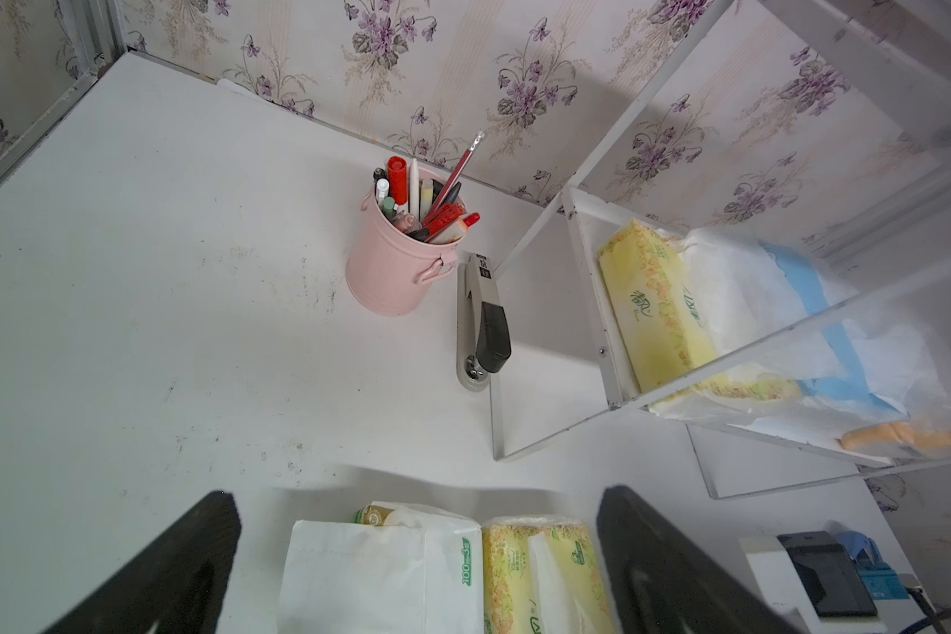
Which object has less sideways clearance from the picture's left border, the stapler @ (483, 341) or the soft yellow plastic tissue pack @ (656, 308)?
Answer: The stapler.
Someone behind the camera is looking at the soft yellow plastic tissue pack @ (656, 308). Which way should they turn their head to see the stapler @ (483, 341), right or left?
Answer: Left.
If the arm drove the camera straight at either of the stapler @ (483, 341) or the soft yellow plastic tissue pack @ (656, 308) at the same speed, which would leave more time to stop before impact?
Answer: The stapler.
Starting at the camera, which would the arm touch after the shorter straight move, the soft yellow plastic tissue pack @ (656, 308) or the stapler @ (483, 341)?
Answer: The soft yellow plastic tissue pack.
